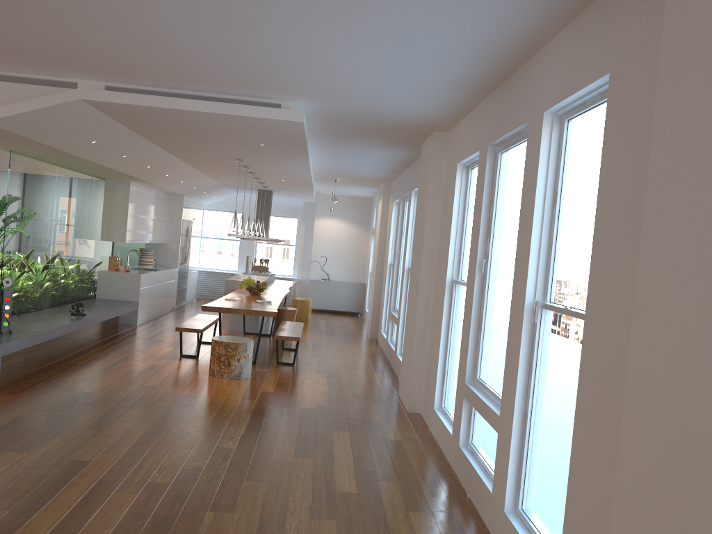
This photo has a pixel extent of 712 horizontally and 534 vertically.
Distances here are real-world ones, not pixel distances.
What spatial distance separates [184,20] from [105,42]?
2.84 feet

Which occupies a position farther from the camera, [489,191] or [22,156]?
[22,156]

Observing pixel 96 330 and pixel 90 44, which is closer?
pixel 90 44

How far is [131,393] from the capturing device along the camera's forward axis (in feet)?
18.8

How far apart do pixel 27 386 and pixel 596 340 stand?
5.16 meters

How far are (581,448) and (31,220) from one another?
23.0 feet

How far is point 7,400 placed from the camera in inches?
203

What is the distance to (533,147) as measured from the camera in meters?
3.34

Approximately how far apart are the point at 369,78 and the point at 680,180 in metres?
2.88

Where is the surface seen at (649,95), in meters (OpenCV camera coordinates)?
(1.03, -0.60, 2.16)

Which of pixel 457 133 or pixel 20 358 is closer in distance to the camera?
pixel 457 133

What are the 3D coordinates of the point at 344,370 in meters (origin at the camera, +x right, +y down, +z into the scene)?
(-0.14, 1.29, 7.67)

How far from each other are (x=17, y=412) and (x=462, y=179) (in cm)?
407

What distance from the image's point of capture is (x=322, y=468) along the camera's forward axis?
4.25 metres

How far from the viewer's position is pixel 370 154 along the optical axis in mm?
7665

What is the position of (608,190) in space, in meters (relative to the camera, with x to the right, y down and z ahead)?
(0.99, -0.30, 2.41)

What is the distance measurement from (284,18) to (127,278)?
7441mm

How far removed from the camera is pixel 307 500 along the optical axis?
12.1 feet

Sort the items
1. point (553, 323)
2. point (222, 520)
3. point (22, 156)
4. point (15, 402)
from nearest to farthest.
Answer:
point (553, 323) < point (222, 520) < point (15, 402) < point (22, 156)

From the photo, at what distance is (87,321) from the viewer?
7.67 metres

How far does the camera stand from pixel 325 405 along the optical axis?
5951 millimetres

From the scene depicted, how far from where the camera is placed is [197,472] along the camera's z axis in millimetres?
3978

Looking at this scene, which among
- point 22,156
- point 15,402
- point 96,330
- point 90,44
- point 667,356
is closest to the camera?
point 667,356
